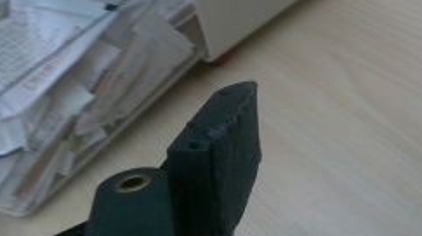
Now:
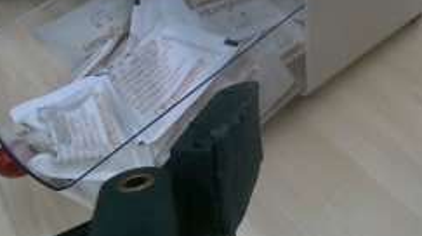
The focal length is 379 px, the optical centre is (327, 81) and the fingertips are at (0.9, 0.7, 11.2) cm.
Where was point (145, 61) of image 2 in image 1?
[10, 33]
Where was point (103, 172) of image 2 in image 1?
out of view
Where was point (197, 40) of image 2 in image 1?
[75, 8]
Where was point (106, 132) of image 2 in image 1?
out of view
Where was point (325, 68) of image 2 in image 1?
[228, 31]
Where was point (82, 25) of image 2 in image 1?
out of view
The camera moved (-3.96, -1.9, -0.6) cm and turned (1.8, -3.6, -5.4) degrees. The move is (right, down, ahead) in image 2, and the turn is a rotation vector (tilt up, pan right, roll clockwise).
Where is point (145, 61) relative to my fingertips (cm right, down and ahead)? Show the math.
Match in image 1: (10, 33)
Lens distortion: small
Without the rotation = (10, 33) rotated by (-1.8, 3.6, 5.4) degrees = (55, 20)
Parallax in x = 55 - 145 = -90 px
Pixels from centre = 55 - 327 = -272 px
Depth = (focal length × move right - pixels from centre × move ahead) / parallax = (379 × (-3.96) - (-272) × (-0.6)) / (-90) = (-1500.84 - 163.2) / (-90) = -1664.04 / (-90) = 18.5 cm
Right of the camera = (x - centre x) × depth / focal length = (145 - 327) × 18.5 / 379 = -8.9 cm
Down from the camera = (y - centre y) × depth / focal length = (61 - 81) × 18.5 / 379 = -1.0 cm
Offset = (right, down, depth) - fingertips = (-8.9, -1.0, 18.5) - (0.9, 0.7, 11.2) = (-9.8, -1.7, 7.3) cm
Between the fingers? no
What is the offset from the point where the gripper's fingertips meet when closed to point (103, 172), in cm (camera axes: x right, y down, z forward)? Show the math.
Match in image 1: out of view, so can't triangulate
Depth by eye ≈ 16.3 cm
Right of the camera = (x - centre x) × depth / focal length = (103 - 327) × 16.3 / 379 = -9.6 cm
Down from the camera = (y - centre y) × depth / focal length = (172 - 81) × 16.3 / 379 = 3.9 cm
Offset = (right, down, depth) - fingertips = (-9.6, 3.9, 16.3) - (0.9, 0.7, 11.2) = (-10.5, 3.2, 5.1) cm
Between the fingers? no
